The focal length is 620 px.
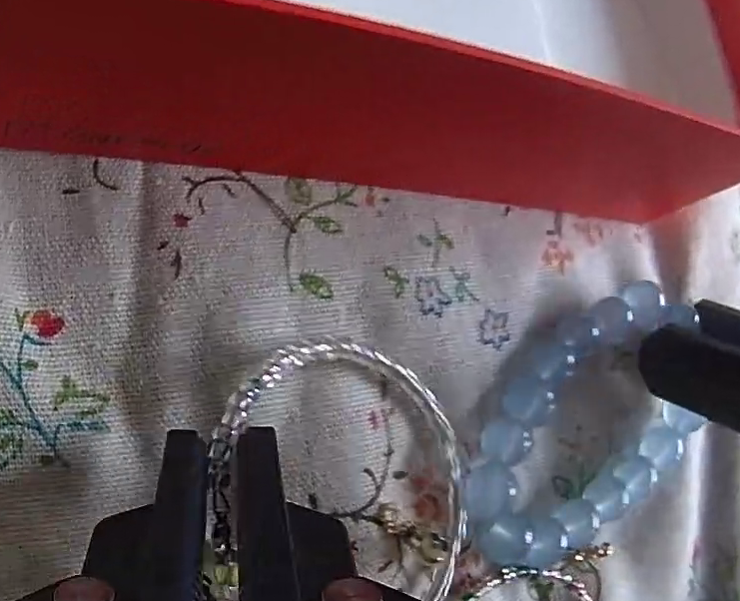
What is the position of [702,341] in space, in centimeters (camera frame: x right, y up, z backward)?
(8.2, -1.1, -16.6)

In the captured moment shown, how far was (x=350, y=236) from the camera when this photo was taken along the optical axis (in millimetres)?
153

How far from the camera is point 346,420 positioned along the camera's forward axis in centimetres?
14.4

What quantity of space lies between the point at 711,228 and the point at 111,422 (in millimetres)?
187

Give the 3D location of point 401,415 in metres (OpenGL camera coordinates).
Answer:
(0.007, -0.024, -0.150)

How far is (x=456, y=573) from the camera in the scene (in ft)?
0.491

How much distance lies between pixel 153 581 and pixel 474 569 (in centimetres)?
8.8

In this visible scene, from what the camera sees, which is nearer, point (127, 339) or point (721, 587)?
point (127, 339)

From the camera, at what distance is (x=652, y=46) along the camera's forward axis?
166mm

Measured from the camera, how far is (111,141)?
124 mm

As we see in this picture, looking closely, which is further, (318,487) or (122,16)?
(318,487)

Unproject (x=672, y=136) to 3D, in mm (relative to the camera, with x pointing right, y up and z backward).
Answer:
(65, 33, -143)

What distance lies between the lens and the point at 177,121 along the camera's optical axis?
0.120 metres

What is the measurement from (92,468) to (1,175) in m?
0.056

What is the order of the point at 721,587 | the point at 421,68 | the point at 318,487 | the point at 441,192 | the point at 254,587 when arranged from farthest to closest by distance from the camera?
the point at 721,587, the point at 441,192, the point at 318,487, the point at 421,68, the point at 254,587

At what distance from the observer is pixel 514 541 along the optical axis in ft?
0.514

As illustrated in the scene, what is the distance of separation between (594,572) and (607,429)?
3.6 cm

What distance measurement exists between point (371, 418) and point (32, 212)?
0.253 ft

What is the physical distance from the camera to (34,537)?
11.0 centimetres

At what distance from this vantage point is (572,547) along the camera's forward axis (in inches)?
6.52

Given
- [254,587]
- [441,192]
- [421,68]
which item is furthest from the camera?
[441,192]

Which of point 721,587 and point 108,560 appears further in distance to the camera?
point 721,587
